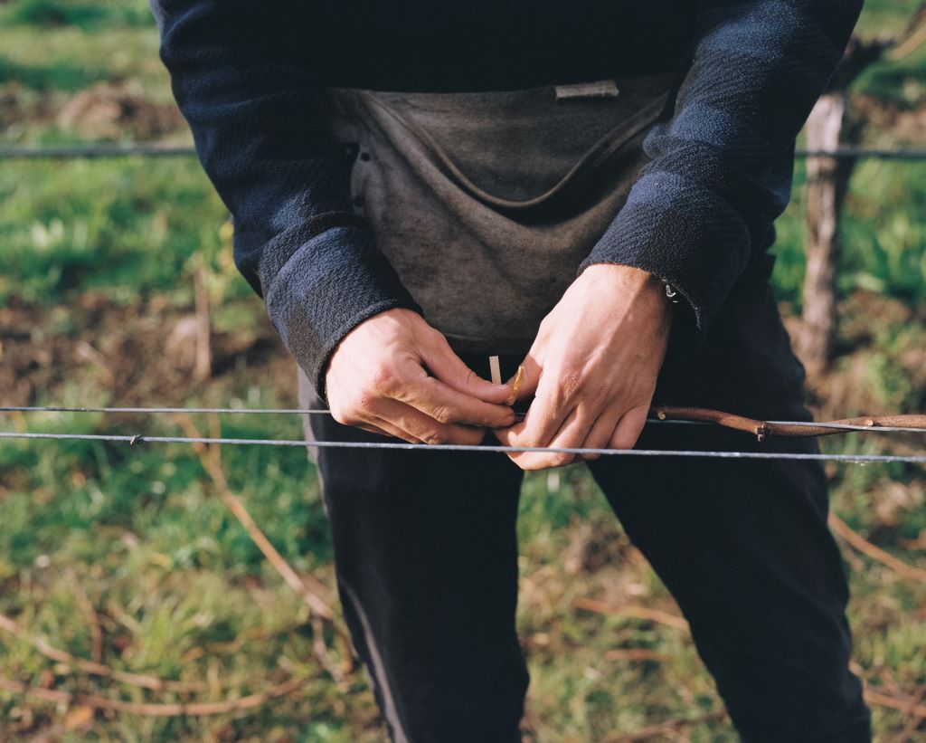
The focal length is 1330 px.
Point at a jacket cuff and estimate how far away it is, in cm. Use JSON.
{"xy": [332, 295], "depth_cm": 107.7}
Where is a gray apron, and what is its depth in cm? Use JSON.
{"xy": [494, 193], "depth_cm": 114.6}
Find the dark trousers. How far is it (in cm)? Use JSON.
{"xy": [667, 514], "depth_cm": 120.6}
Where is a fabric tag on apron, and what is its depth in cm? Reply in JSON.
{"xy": [587, 90], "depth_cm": 113.5}
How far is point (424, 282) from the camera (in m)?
1.167
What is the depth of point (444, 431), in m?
1.080
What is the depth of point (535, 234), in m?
1.128
